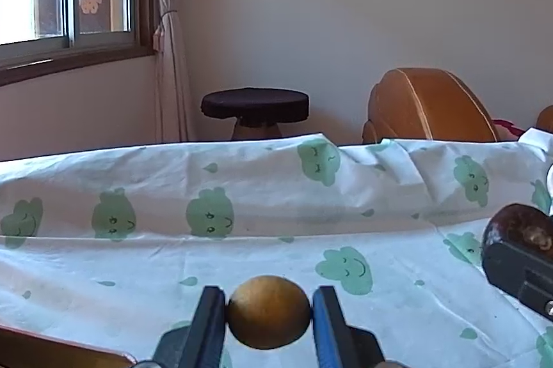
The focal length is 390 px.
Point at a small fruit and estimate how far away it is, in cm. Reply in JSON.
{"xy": [270, 311], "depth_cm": 11.4}
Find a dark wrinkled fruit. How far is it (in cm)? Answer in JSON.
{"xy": [522, 225], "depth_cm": 13.2}
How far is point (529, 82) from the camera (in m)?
2.098
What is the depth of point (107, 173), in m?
0.361
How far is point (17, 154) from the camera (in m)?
1.223
